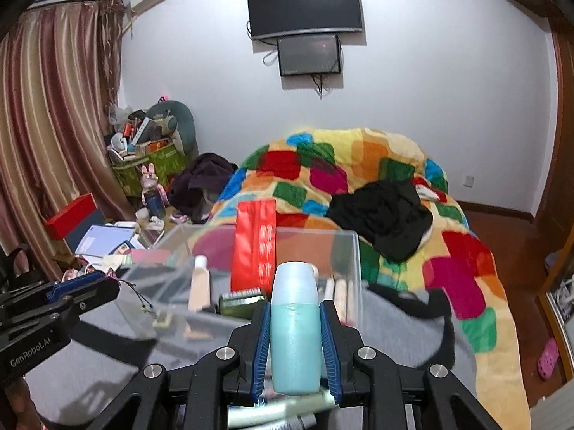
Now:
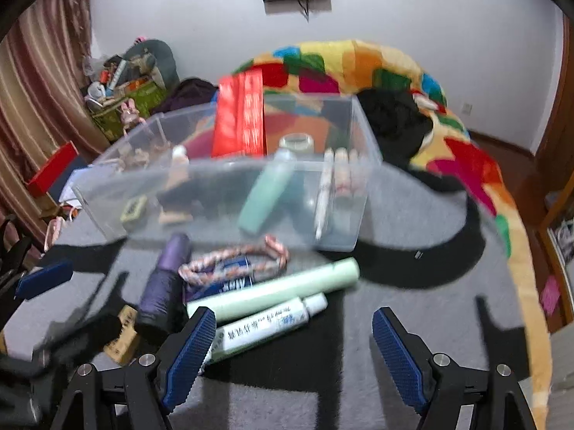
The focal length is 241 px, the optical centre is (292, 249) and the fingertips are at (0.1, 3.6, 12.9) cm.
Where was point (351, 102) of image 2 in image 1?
[352, 236]
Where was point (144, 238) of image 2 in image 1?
[173, 345]
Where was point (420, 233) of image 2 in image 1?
[399, 359]
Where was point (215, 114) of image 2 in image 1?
[234, 236]
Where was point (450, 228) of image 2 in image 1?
[426, 352]
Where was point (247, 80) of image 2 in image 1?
[262, 208]
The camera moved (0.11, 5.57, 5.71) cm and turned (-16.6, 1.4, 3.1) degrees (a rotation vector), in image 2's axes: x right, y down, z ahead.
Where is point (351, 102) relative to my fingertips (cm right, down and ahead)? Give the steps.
Same point in image 1: (352, 236)
Lens distortion: too large to triangulate
Depth: about 20.9 cm
Right of the camera: about 6.2 cm
Down from the camera: about -15.3 cm
From the fingertips = (right, down, depth) - fingertips = (6.2, -15.3, 20.9) - (0.1, 3.6, 12.9) = (6.1, -18.9, 8.0) cm
Between the fingers? no
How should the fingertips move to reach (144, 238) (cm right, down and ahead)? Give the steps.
Same point in image 1: (173, 345)
Lens distortion: too large to triangulate
Depth: about 19.6 cm
Right of the camera: about -14.0 cm
Down from the camera: about -1.0 cm
From the fingertips = (right, down, depth) - fingertips = (-14.0, -1.0, 19.6) - (0.1, 3.6, 12.9) = (-14.1, -4.6, 6.7) cm
Between the fingers? no
